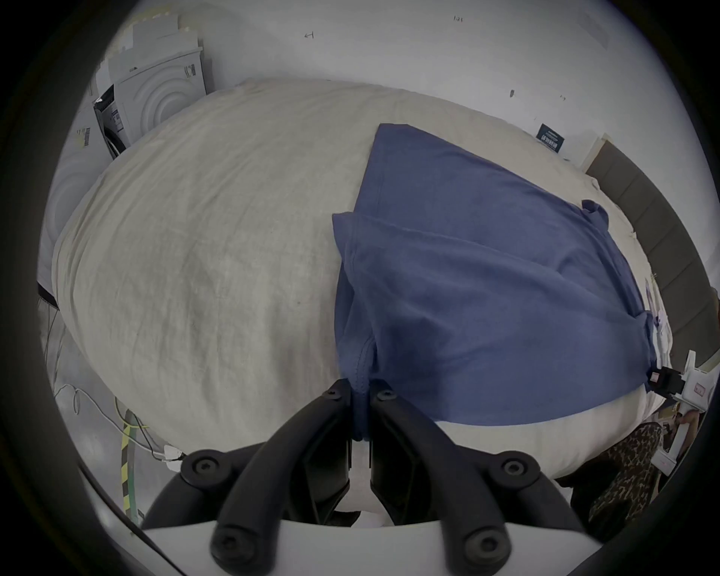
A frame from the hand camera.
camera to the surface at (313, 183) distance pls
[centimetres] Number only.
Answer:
18.4
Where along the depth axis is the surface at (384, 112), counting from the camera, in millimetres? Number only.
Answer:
321
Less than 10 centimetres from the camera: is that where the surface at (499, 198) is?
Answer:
no
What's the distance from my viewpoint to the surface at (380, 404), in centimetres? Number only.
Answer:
8.1
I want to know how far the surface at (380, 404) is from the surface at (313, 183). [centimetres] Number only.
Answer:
18.9
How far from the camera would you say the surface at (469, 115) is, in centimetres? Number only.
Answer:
49.2
